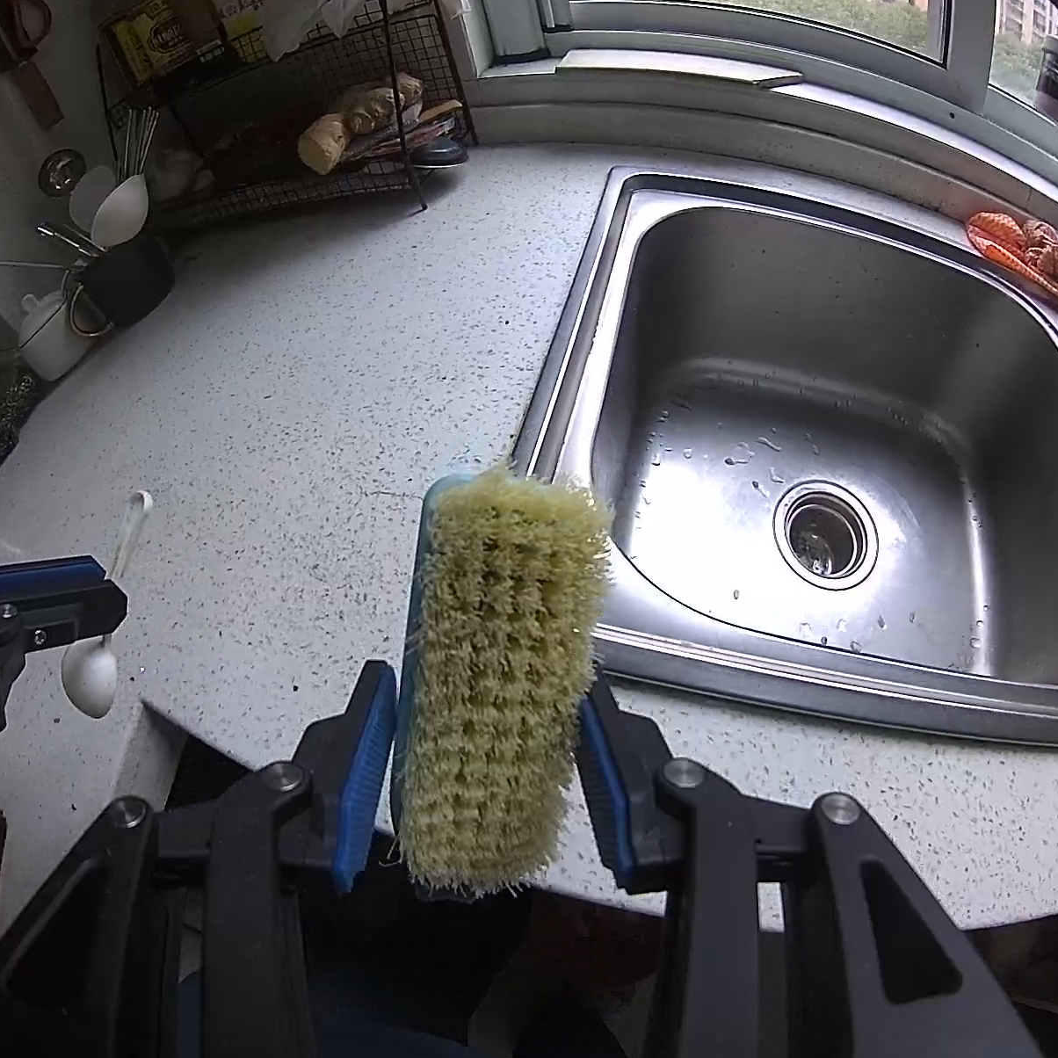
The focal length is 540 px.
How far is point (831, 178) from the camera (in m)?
0.341
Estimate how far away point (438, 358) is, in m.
0.306
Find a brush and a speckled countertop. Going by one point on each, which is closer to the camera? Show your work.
Brush: pixel (498, 684), depth: about 9.9 cm
Speckled countertop: pixel (320, 394), depth: about 31.4 cm
Compare the depths: 9.9 < 31.4
Closer: brush
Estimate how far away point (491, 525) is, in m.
0.099
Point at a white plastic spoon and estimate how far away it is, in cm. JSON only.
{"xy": [91, 674], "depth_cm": 14.2}
